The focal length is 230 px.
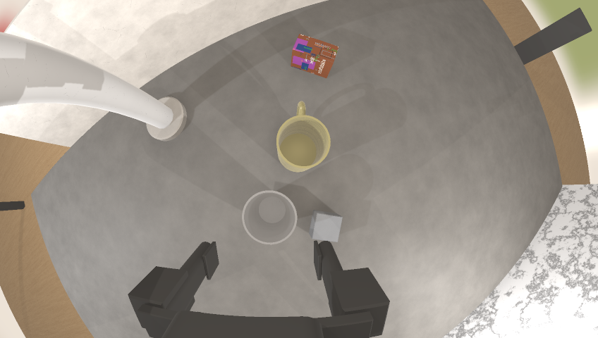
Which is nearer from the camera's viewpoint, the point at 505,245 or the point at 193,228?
the point at 193,228

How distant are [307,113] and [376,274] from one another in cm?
35.7

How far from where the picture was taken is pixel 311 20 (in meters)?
0.447

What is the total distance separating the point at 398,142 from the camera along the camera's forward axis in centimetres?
44.5

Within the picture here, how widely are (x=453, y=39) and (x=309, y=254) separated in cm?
69.0

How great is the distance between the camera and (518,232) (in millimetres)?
468

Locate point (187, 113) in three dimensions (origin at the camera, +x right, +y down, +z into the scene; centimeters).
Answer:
(-22.4, -11.3, 41.5)

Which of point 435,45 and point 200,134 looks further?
point 435,45

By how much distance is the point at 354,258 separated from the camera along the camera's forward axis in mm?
424

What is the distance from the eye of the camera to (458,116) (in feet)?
1.522

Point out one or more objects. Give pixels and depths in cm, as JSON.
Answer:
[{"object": "box", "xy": [313, 55], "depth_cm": 37.2}, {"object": "block", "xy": [325, 226], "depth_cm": 37.7}, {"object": "cup", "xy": [269, 217], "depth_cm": 41.2}, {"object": "mug", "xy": [302, 141], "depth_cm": 42.5}]

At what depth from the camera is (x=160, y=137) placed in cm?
38.8

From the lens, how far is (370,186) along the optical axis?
0.434 metres

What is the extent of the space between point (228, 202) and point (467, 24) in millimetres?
866

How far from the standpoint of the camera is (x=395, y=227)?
0.434 meters

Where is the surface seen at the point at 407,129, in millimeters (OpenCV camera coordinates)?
(232, -85, 448)

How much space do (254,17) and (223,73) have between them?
430 millimetres
